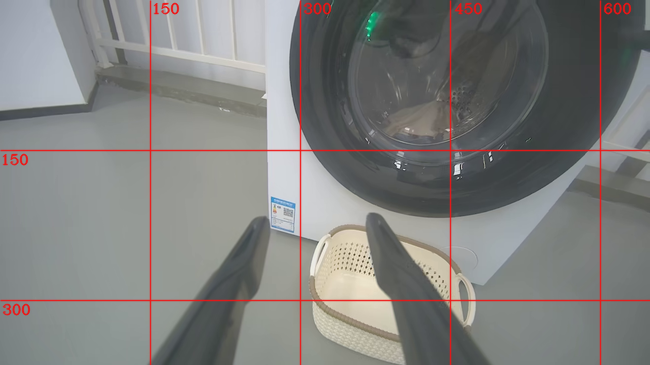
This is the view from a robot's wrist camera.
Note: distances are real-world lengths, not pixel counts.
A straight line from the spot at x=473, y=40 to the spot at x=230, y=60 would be 103.7 centimeters long.
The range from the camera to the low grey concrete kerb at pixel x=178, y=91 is 122.0 centimeters.
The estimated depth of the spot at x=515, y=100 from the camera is 38.0 centimeters.
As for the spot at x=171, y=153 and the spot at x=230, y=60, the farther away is the spot at x=230, y=60.
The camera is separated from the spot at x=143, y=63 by 128.2 centimeters.
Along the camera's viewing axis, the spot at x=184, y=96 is 122.7 centimeters out.
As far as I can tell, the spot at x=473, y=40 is 35.5 centimeters from the camera.
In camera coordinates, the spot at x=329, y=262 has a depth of 55.2 centimeters.
